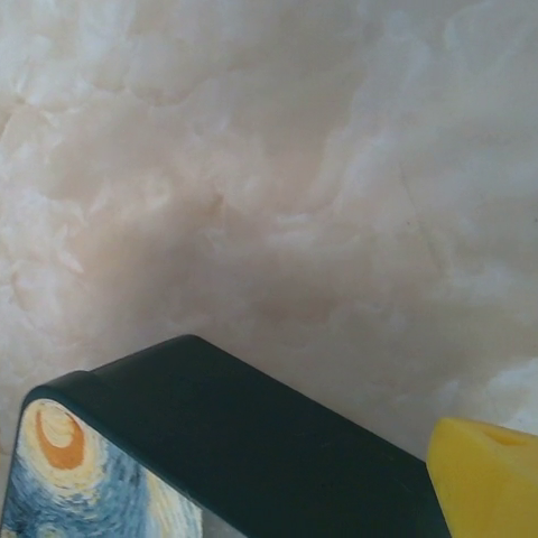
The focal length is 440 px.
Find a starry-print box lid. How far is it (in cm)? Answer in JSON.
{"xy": [158, 442], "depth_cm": 11.5}
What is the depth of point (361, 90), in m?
0.145
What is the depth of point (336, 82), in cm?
14.8
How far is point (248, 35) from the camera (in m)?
0.162
